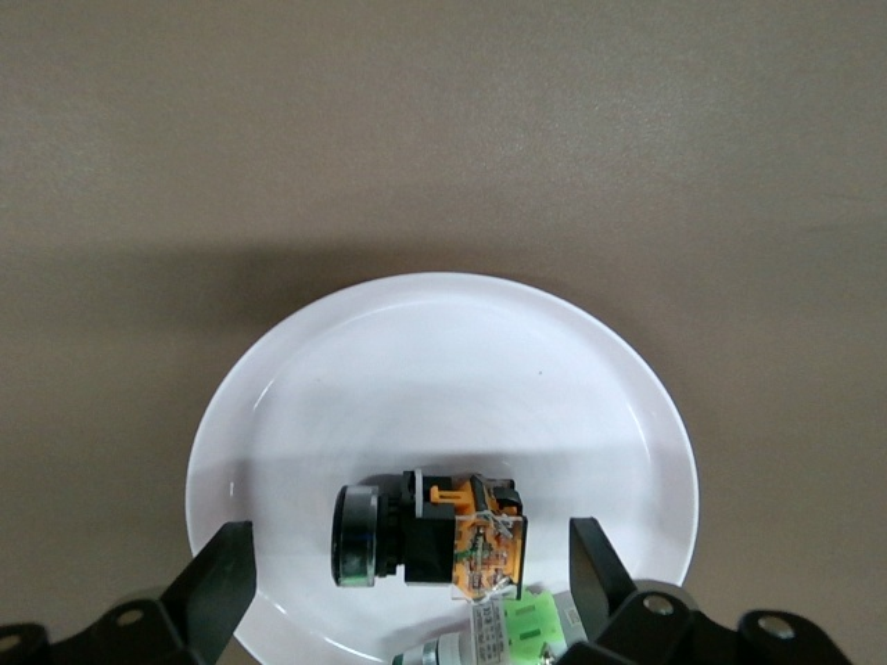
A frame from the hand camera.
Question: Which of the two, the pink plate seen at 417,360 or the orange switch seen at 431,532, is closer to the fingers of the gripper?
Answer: the orange switch

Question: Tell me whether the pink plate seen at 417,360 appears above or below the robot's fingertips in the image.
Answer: above

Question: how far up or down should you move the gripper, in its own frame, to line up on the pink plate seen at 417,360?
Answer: up: 4.6 cm

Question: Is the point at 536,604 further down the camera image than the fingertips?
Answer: yes

